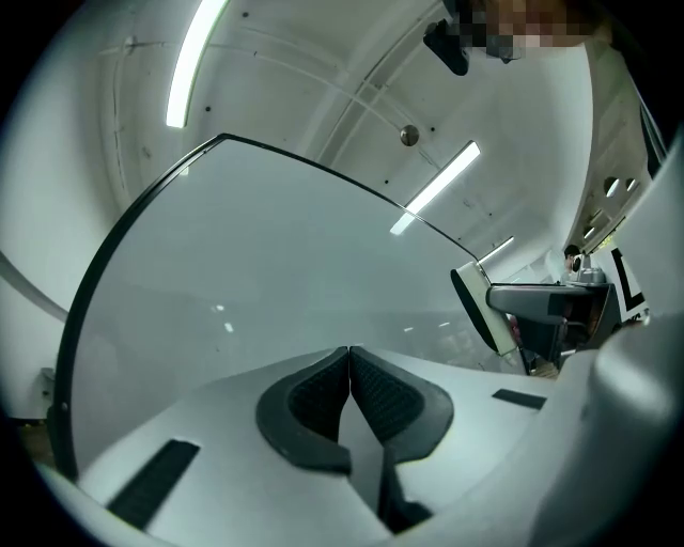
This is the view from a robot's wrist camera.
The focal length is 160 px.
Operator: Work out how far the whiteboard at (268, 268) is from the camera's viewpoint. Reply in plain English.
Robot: About 0.15 m.
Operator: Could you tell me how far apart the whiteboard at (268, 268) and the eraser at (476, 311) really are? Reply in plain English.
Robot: Just about 0.22 m.
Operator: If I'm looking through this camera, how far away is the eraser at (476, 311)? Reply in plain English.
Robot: 0.15 m or so.
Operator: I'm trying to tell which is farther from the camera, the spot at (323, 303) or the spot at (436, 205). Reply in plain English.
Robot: The spot at (436, 205) is more distant.
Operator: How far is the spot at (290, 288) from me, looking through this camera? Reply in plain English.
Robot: Close to 0.15 m.
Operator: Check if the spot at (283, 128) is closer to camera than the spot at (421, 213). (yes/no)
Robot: Yes
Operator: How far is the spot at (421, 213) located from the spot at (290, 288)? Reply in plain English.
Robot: About 3.27 m, straight-line.
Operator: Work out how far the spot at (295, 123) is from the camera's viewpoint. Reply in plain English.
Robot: That's 1.40 m.
